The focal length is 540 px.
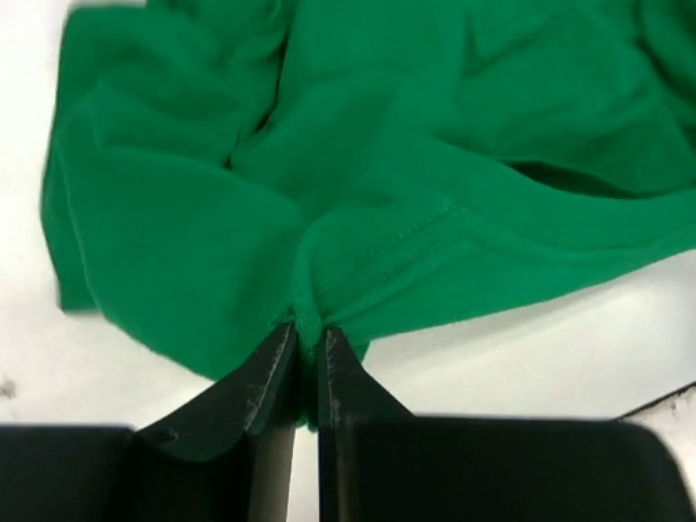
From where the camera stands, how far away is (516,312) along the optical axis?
317mm

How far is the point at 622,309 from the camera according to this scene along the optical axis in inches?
13.31

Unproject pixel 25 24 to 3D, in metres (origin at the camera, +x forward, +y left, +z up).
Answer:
(0.245, 0.151, 0.111)

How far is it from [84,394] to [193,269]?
0.286 ft

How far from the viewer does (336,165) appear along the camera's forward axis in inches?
9.71

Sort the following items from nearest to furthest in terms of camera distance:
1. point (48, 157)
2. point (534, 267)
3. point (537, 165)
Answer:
point (534, 267) < point (48, 157) < point (537, 165)

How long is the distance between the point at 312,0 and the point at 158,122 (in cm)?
9.3

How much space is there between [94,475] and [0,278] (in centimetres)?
24.9

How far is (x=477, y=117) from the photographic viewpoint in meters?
0.285

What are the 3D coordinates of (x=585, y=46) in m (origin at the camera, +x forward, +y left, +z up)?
(0.304, -0.132, 0.119)

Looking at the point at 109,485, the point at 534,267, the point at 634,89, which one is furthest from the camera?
the point at 634,89

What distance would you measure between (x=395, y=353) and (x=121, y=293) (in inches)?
5.75

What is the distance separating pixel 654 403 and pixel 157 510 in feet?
1.231

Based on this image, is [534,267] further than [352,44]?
No

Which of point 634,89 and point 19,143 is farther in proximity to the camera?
point 634,89

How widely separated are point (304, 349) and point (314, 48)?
17.0 cm

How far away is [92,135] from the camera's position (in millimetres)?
226

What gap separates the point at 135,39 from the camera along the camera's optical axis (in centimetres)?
23.8

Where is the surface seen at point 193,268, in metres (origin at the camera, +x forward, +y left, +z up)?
(0.229, 0.067, -0.003)

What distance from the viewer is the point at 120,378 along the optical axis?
0.834ft

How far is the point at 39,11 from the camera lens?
0.247 m

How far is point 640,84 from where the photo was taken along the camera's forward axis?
31.2cm

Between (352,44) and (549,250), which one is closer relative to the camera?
(549,250)
